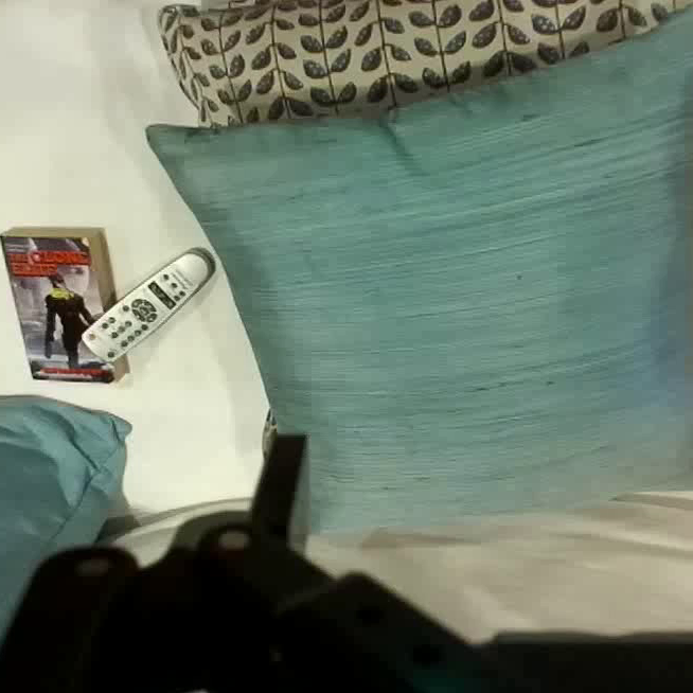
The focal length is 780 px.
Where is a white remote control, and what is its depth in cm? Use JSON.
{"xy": [166, 289], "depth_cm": 83.2}
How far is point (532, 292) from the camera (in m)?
0.510
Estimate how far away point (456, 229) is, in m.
0.497
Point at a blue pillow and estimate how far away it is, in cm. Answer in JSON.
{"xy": [454, 236], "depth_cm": 49.9}
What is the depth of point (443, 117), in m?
0.487
